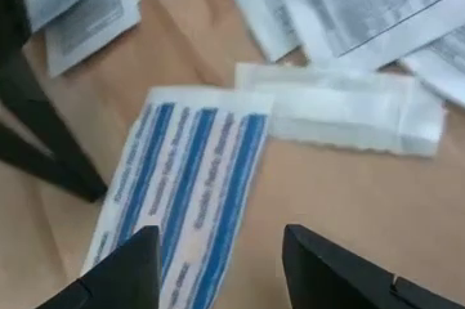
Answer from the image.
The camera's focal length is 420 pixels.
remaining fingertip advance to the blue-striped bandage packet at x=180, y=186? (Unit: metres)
About 0.035 metres
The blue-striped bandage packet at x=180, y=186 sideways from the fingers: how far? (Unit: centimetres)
Left by 1.4 centimetres
